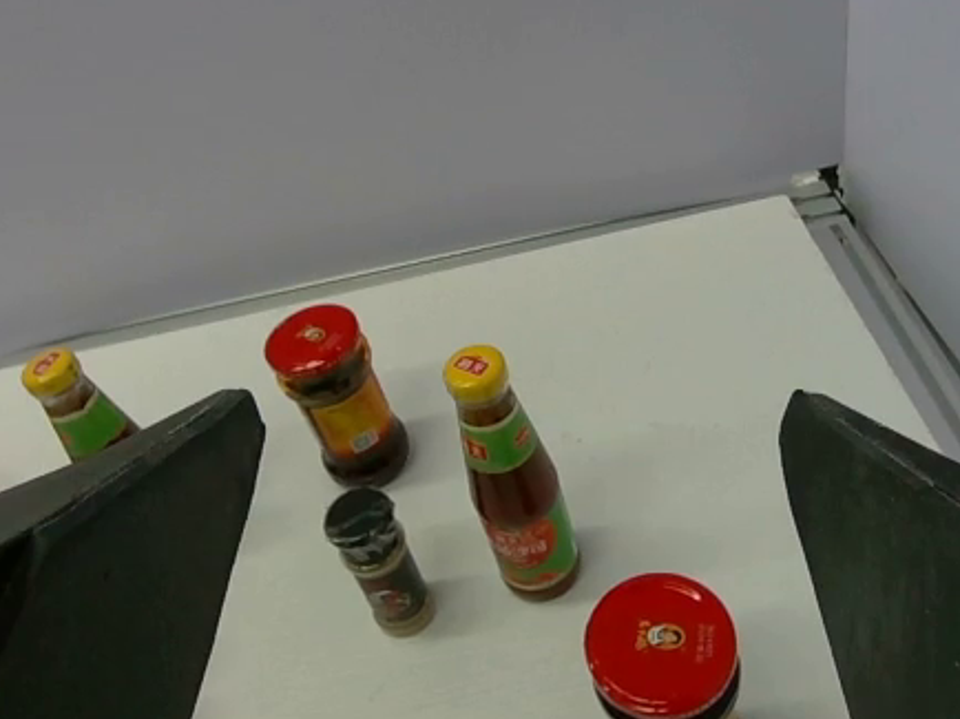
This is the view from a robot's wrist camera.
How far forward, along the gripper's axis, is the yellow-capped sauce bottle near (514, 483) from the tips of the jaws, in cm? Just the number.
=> 15.1
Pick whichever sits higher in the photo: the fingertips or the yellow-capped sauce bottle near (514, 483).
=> the fingertips
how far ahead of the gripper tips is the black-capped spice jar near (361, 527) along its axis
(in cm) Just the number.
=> 13.6
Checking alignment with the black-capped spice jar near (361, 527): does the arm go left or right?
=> left
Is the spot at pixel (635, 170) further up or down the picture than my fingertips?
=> up
